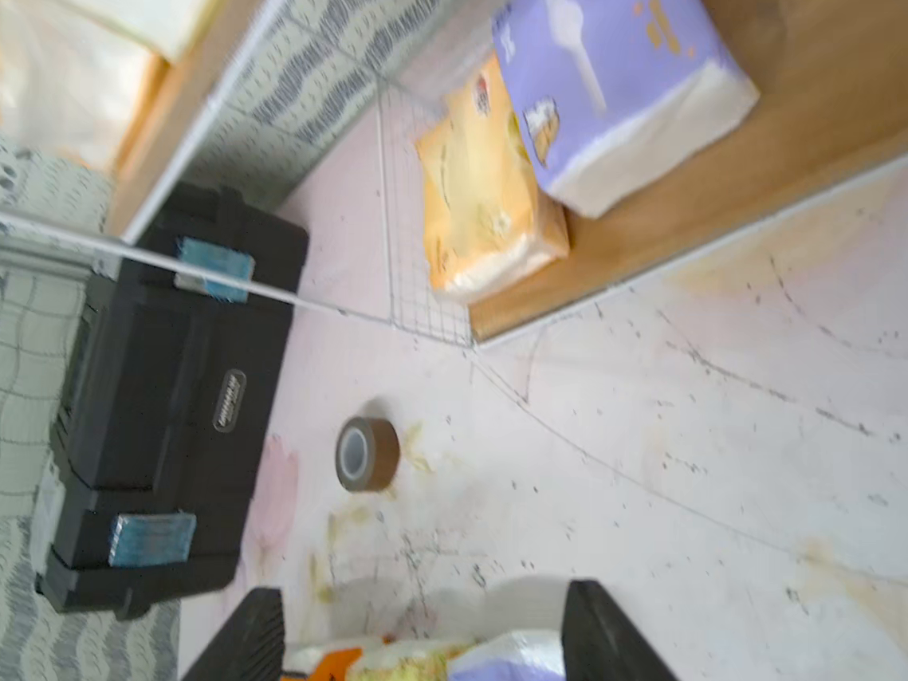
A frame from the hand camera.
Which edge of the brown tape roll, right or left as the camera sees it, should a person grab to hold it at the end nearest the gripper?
right
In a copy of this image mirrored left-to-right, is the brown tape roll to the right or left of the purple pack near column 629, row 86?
right
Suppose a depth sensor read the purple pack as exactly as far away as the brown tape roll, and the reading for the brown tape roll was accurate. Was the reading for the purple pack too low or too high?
too high
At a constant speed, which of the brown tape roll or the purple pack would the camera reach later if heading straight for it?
the brown tape roll
